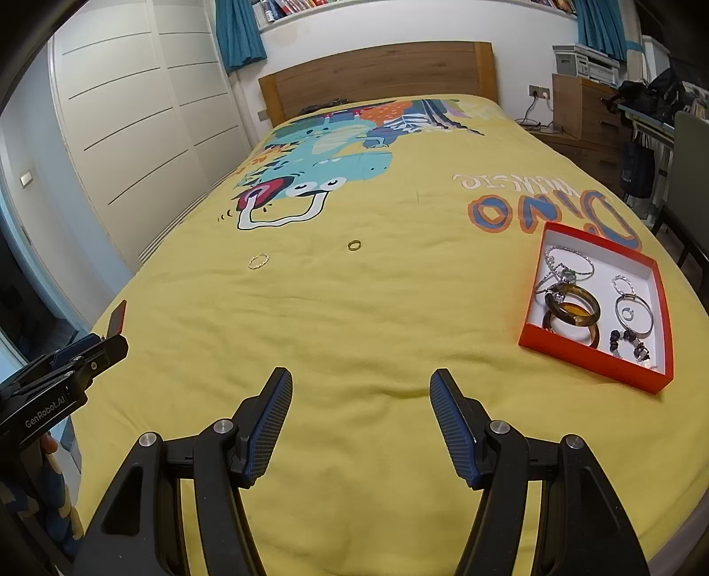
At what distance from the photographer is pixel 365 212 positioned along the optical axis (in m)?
0.477

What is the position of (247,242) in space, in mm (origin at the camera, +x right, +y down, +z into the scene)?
(-231, -122, 512)

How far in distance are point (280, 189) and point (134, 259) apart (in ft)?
2.773

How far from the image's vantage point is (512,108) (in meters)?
1.272

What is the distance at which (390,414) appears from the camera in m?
0.232

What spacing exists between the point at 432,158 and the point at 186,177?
1302 millimetres

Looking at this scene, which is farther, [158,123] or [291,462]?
[158,123]

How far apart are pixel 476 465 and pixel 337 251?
38.0 centimetres

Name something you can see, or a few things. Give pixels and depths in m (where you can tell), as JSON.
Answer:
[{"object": "thin gold bracelet", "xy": [258, 261]}, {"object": "small gold ring", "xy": [355, 245]}, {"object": "red jewelry box", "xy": [592, 361], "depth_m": 0.193}]

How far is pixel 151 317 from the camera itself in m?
0.438

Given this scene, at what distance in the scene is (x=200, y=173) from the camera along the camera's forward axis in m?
1.274

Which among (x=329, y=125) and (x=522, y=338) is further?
(x=329, y=125)

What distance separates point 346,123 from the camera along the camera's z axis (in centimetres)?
116.0

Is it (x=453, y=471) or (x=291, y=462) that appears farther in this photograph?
(x=291, y=462)

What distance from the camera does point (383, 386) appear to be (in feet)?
0.827

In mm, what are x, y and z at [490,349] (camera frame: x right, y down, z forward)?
(131, 48, 252)

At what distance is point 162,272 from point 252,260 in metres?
0.325

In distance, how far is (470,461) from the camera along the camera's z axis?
0.209 ft
